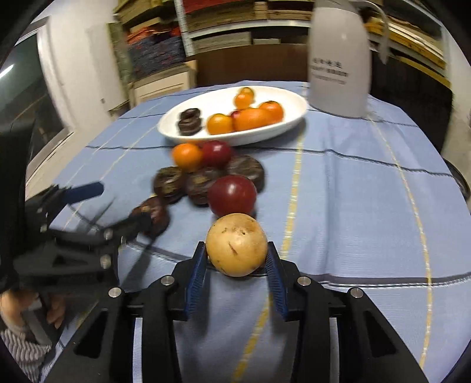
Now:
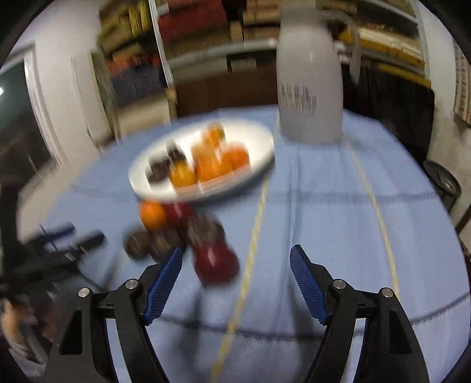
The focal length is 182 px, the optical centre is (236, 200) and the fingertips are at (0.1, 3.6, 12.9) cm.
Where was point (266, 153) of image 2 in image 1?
[300, 113]
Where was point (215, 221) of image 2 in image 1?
[256, 161]
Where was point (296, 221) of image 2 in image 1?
[334, 170]
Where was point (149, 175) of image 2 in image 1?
[181, 126]
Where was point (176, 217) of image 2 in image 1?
[215, 156]
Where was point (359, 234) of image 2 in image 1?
[389, 192]
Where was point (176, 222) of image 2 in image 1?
[215, 160]
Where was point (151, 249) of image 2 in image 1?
[186, 188]
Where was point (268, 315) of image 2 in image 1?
[316, 255]
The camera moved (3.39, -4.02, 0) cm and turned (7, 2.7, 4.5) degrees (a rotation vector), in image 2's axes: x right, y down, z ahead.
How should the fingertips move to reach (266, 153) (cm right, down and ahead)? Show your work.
In image 1: (300, 113)
Lens distortion: too large to triangulate
Estimated depth ≈ 25.1 cm
Right of the camera ≈ 4.2 cm
Down from the camera ≈ -6.8 cm
Offset = (right, down, depth) - fingertips = (4.2, -6.8, 25.1) - (0.1, 3.6, 12.9) = (4.1, -10.4, 12.2) cm
Between the fingers? no
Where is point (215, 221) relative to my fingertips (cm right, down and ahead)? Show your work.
In image 1: (256, 161)
Lens distortion: small
With the camera's turn undone = (256, 161) rotated by (-7, -2.7, -4.5) degrees = (245, 183)
Parallax in y = 183 - 221 = -38 px
Pixels from centre = 183 - 200 = -17 px
Depth = (focal length · move down - pixels from centre · move ahead) / parallax = (182 · (-4.02) - (-17) · 0) / (-38) = (-731.64 - 0) / (-38) = -731.64 / (-38) = 19.3 cm
Right of the camera = (x - centre x) · depth / focal length = (215 - 236) · 19.3 / 182 = -2.2 cm
Down from the camera = (y - centre y) · depth / focal length = (221 - 200) · 19.3 / 182 = 2.2 cm
Offset = (right, down, depth) - fingertips = (-2.2, 2.2, 19.3) - (0.1, 3.6, 12.9) = (-2.3, -1.4, 6.4) cm
Between the fingers? no
